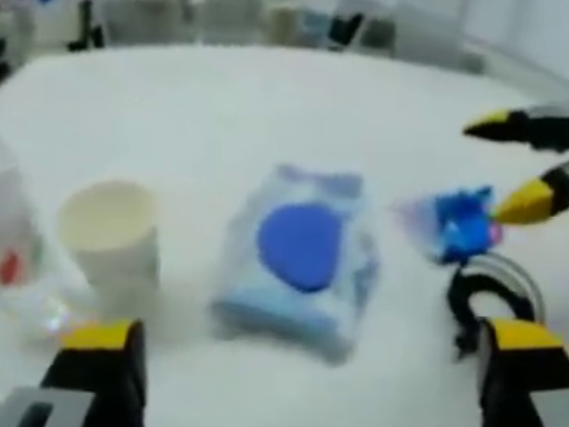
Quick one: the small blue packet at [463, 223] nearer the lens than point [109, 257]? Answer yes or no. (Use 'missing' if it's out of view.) no
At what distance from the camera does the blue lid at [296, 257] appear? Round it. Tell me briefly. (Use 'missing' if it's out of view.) It's roughly 28 cm from the lens.
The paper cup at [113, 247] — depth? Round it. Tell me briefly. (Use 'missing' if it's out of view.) Looks like 17 cm.
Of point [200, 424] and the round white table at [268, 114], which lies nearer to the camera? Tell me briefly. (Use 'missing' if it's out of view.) It's point [200, 424].
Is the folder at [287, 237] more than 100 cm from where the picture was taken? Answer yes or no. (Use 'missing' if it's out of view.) missing
